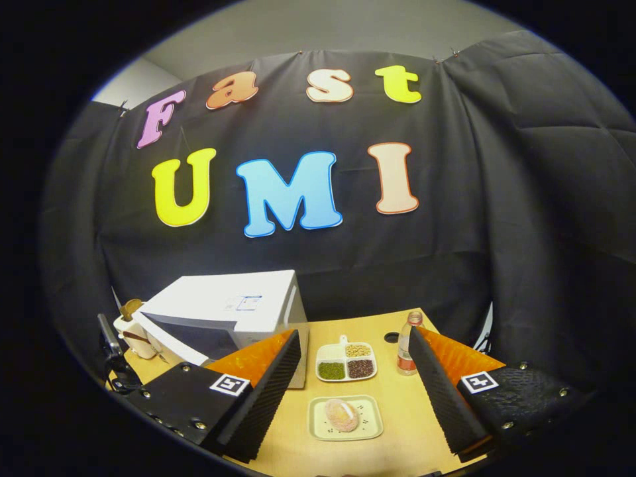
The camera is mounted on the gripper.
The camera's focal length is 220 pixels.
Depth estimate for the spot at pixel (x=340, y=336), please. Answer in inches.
23.0 inches

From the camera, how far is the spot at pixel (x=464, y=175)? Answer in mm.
623 millimetres

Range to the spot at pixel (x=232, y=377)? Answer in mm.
71 millimetres

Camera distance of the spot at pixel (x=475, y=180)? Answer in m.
0.611 metres

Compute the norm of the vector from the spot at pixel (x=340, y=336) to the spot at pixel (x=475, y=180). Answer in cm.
80.7 centimetres

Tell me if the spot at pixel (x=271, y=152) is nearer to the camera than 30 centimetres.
no

